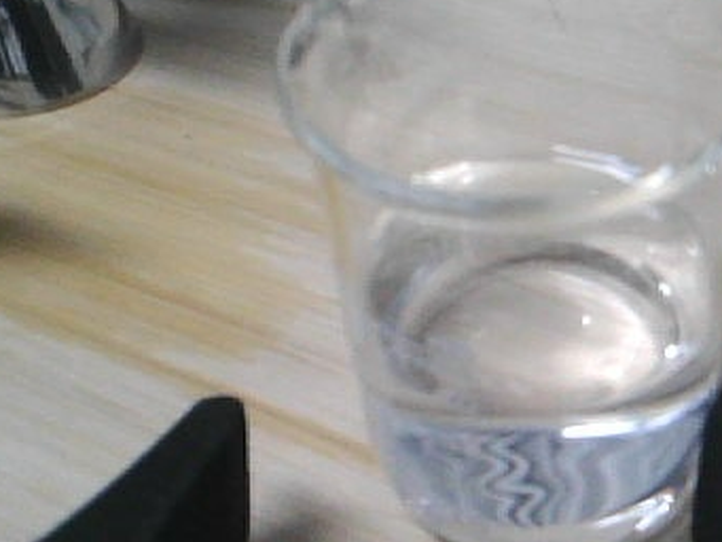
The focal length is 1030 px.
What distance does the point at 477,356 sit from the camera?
11.5 centimetres

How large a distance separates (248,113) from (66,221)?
1.48 inches

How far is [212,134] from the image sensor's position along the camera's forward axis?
19.1 centimetres

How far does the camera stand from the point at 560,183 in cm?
16.9

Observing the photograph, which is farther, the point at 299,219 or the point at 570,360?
the point at 299,219

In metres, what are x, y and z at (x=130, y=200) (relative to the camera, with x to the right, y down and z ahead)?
(-0.038, -0.012, 0.181)

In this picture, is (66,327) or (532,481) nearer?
(532,481)

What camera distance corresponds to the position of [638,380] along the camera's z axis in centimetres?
11.5

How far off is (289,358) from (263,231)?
0.092ft

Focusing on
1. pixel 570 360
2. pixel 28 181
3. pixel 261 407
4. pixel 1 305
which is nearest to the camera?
pixel 570 360

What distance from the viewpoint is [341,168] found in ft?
0.398

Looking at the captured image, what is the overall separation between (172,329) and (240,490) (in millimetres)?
53

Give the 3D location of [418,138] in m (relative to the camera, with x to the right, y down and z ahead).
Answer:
(0.010, -0.023, 0.182)

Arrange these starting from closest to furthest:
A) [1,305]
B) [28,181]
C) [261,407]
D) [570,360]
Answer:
[570,360], [261,407], [1,305], [28,181]

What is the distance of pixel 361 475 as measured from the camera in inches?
5.28

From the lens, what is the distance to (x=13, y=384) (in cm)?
15.4

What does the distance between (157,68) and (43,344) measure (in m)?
0.072

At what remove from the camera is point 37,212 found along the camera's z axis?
0.594 ft

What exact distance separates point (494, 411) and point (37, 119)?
4.84 inches

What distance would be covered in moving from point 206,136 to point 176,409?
62 millimetres

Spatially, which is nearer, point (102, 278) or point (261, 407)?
point (261, 407)

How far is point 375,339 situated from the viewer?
0.406ft

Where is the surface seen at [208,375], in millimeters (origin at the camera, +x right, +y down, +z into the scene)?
(-21, 14, 150)
